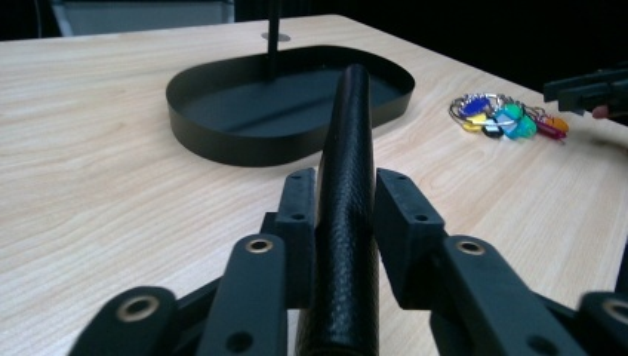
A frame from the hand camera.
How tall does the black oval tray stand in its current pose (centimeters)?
2.9 cm.
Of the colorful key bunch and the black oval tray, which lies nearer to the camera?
The black oval tray.
